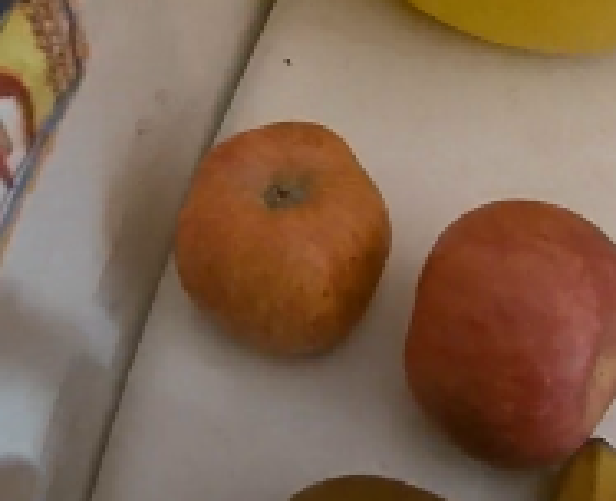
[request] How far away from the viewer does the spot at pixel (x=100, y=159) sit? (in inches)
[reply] The depth is 6.7 inches.
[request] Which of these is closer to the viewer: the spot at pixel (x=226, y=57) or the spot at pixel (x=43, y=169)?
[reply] It's the spot at pixel (x=43, y=169).
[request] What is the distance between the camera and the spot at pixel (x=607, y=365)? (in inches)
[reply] 6.4 inches or so.
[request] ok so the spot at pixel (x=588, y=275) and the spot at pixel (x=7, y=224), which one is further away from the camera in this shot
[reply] The spot at pixel (x=588, y=275).
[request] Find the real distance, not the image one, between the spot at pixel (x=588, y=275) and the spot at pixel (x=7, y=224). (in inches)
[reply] That's roughly 5.3 inches.
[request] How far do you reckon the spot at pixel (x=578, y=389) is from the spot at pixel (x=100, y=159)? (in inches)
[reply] 5.4 inches
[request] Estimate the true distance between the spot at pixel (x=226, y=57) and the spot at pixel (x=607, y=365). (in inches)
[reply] It's about 7.0 inches.
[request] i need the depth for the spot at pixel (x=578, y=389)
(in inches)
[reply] It's 6.2 inches away.
